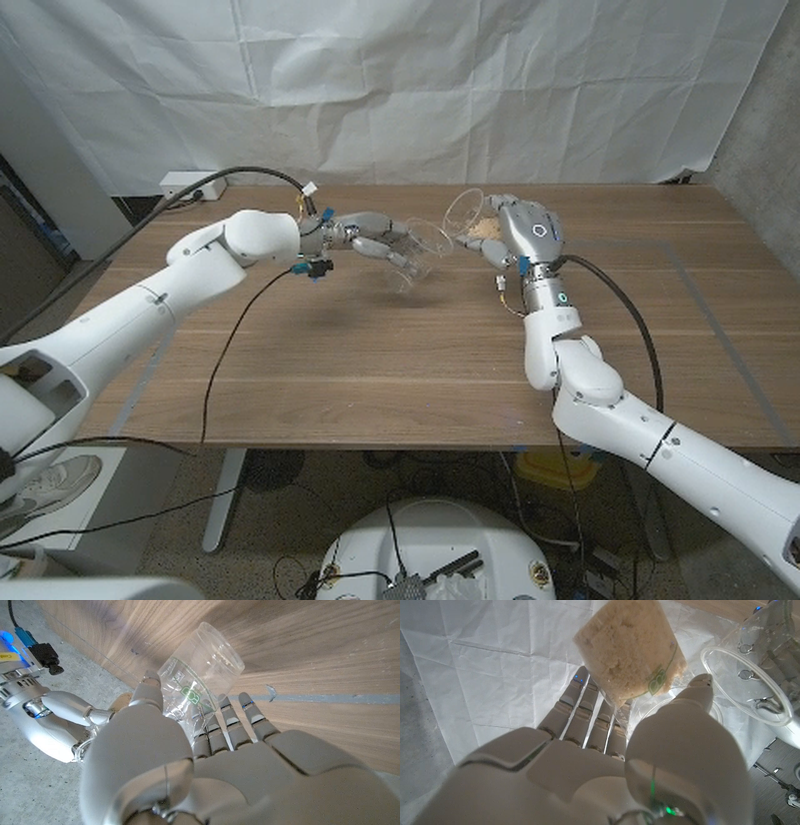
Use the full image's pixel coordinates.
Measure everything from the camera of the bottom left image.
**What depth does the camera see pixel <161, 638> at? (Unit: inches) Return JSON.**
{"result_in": 11.4}

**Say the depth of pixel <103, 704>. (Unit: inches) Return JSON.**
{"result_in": 31.0}

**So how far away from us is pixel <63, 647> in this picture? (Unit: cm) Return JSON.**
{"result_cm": 65.7}

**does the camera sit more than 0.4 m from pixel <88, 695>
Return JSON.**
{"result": true}

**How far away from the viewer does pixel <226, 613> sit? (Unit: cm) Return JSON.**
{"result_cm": 17.7}

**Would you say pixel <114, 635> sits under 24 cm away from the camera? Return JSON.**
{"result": false}

